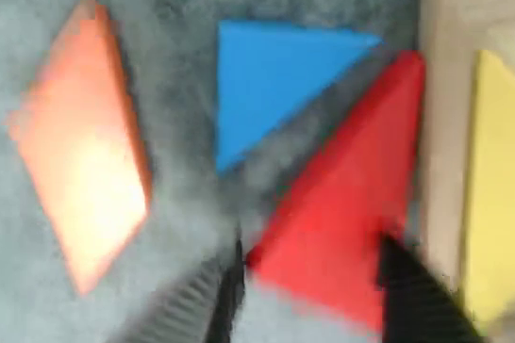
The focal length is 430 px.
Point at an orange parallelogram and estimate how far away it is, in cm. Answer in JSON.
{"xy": [74, 129], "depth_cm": 11.9}
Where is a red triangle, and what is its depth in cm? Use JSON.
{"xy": [317, 249], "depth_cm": 12.9}
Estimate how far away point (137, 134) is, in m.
0.13
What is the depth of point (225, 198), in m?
0.15
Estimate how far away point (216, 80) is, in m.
0.12
